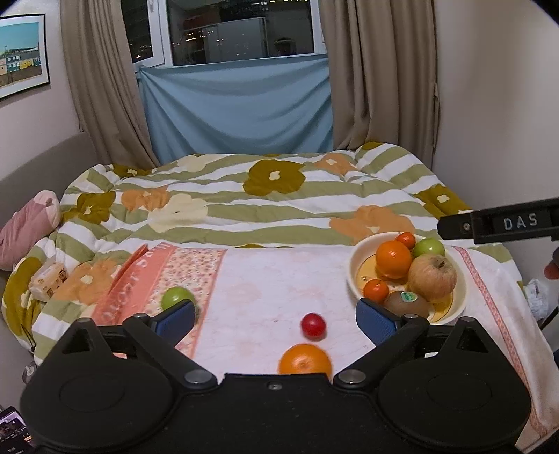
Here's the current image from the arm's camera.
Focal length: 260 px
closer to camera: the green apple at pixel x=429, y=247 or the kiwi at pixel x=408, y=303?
The kiwi

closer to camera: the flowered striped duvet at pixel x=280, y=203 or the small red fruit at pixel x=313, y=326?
The small red fruit

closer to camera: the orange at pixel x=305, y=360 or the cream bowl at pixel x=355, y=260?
The orange

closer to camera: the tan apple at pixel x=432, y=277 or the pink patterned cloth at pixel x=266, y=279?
The tan apple

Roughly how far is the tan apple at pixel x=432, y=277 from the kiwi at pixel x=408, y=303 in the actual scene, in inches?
~2.0 in

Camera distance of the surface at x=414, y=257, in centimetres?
~38.2 cm

